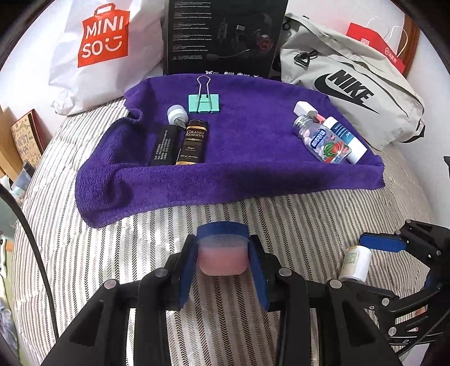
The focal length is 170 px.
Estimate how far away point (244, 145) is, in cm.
18.6
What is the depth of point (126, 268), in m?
0.112
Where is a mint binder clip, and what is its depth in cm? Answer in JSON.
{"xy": [203, 103], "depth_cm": 20.8}
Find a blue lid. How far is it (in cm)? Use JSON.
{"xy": [222, 229], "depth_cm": 11.0}
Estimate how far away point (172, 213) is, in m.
0.142
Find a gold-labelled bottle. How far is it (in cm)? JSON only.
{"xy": [194, 142], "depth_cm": 16.7}
